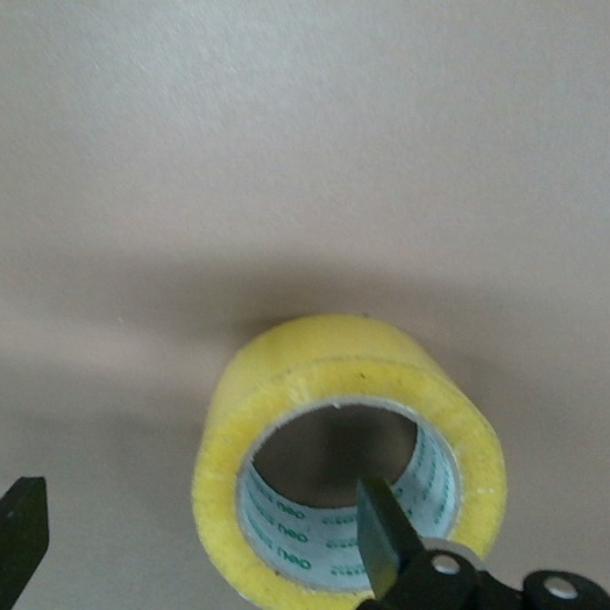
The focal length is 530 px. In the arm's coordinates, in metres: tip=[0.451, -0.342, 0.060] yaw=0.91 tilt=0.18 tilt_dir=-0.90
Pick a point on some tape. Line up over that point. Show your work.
Tape: at (282, 549)
Spot straight below the gripper: (208, 458)
Gap right in the image ≈ 0.027 m
Gap up in the image ≈ -0.049 m
Image right, in the arm's axes = (cos(yaw), sin(yaw)) = (cos(0.91), sin(0.91)) = (0.614, 0.790)
Image up, in the arm's axes = (-sin(yaw), cos(yaw)) = (-0.790, 0.614)
Move = gap right × image right + gap up × image up = 0.027 × (0.614, 0.790) + (-0.049) × (-0.790, 0.614) = (0.055, -0.009) m
Goal = tip + move = (0.451, -0.342) + (0.055, -0.009) = (0.506, -0.351) m
Distance to move = √(0.055² + (-0.009)²) = 0.056 m
Lined up before the move (within 0.02 m)? 0.056 ≥ 0.02, so no
